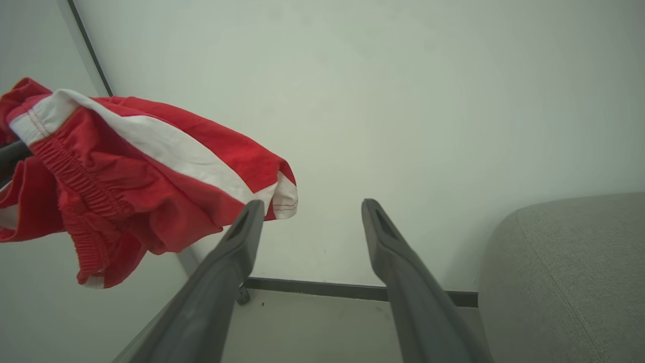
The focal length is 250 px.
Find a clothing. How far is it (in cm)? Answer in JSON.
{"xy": [139, 177], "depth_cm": 16.5}
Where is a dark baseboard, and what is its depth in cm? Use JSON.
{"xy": [352, 291], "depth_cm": 72.6}
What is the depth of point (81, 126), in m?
0.144
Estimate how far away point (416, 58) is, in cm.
42.0
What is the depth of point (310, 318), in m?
0.711
